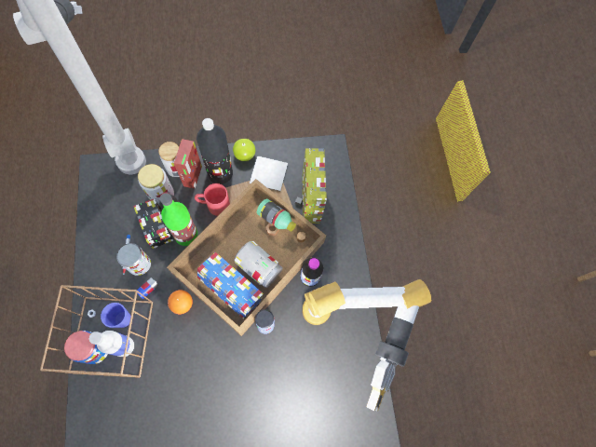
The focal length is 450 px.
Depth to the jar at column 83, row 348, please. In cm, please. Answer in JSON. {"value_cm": 123}
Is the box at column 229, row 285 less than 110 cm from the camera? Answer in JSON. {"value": false}
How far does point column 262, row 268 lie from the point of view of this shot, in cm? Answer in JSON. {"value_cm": 137}
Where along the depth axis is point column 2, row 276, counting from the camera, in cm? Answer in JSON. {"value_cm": 226}
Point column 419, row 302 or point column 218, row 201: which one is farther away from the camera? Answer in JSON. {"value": "point column 218, row 201"}
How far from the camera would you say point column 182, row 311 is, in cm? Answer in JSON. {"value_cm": 136}
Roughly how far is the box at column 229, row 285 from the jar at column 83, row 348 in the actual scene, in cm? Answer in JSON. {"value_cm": 43}
